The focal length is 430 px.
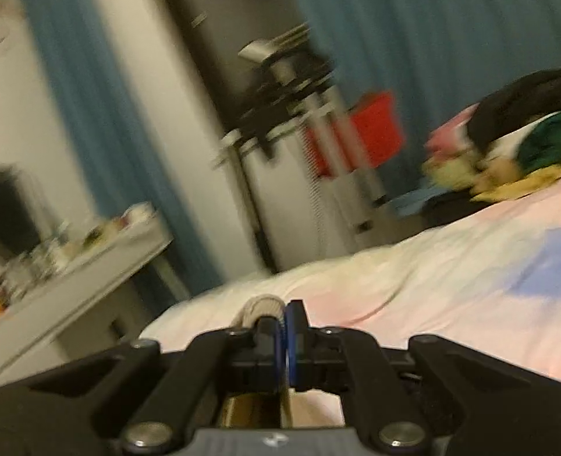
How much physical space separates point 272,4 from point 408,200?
3.783ft

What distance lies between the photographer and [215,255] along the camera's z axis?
232.0cm

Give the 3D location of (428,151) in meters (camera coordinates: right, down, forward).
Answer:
(0.612, -0.315, 1.708)

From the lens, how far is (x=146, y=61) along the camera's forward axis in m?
2.063

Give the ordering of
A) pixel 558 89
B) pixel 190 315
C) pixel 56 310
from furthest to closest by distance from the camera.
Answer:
pixel 56 310, pixel 558 89, pixel 190 315

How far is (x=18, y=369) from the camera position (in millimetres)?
1181

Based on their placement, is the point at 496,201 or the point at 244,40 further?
the point at 244,40

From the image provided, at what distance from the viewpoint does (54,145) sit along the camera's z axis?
212.2 cm

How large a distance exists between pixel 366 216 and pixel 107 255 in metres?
1.095

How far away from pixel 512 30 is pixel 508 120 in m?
0.554

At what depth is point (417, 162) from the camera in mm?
1728

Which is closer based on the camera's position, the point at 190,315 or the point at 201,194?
the point at 190,315

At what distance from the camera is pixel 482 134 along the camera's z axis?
1.257m

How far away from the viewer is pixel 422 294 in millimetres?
602

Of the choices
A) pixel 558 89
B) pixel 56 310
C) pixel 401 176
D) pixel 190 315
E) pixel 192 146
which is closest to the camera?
pixel 190 315

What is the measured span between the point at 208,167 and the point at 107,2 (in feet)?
3.582

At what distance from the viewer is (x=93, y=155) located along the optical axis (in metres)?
2.156

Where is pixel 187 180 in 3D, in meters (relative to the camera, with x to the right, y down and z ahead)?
(-0.488, -0.248, 2.226)

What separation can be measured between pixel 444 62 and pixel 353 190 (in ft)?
2.498

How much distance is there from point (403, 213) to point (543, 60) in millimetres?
886

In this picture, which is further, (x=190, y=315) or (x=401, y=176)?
(x=401, y=176)

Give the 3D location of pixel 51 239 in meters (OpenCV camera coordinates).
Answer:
(-1.115, 0.063, 1.908)

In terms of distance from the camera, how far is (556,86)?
1.122m
